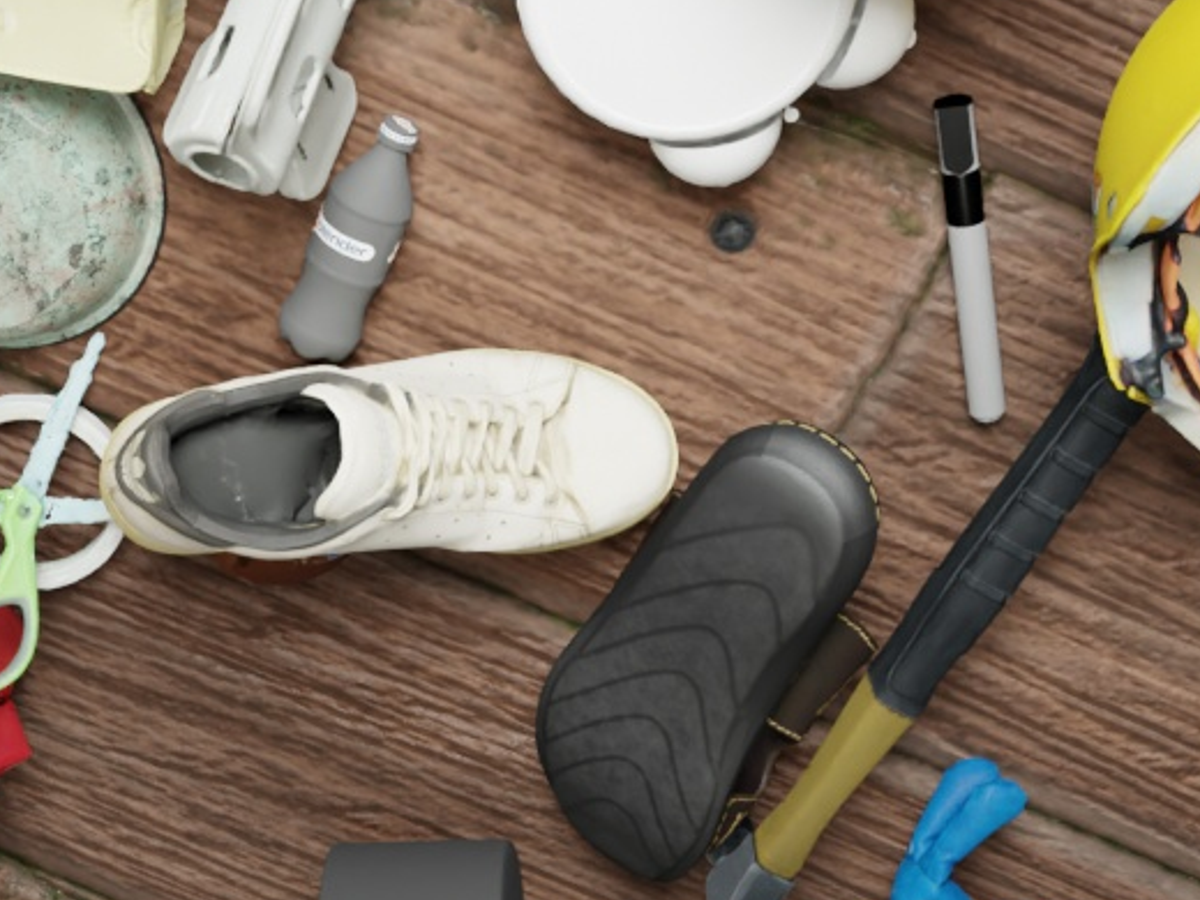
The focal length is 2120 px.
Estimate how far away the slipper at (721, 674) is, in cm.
93.2
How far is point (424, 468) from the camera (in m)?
0.812
